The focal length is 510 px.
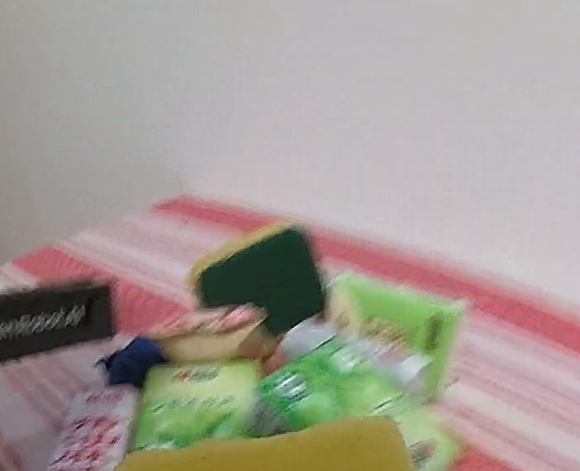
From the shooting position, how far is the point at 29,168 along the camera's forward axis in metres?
1.066

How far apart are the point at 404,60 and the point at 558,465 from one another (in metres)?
0.371

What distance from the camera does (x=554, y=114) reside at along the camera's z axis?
0.380 m

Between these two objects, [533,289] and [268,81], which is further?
[268,81]

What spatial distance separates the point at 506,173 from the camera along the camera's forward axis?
42.4 centimetres

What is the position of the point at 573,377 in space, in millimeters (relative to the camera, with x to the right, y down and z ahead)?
(194, 83, 296)

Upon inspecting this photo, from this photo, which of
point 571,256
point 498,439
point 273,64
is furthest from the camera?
point 273,64

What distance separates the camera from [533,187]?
0.410 metres

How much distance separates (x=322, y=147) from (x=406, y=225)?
0.124 m

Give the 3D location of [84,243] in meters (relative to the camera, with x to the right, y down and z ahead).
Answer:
(-0.223, 0.000, 0.527)

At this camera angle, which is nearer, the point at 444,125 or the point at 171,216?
the point at 444,125

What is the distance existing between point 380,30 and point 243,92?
196mm

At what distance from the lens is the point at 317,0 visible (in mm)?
497

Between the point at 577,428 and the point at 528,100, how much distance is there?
271 millimetres

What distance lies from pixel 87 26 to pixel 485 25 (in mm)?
640

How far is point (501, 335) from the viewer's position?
34.4 cm

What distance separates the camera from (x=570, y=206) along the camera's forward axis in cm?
39.0

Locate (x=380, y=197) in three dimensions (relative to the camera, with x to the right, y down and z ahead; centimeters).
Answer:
(9.2, -4.2, 51.9)

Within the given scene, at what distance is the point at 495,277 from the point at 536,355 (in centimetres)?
12.8

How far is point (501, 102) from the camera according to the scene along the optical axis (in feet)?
1.346

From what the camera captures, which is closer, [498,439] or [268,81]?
[498,439]

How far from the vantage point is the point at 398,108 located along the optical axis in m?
0.479

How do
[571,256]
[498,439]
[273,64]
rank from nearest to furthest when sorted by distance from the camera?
[498,439]
[571,256]
[273,64]
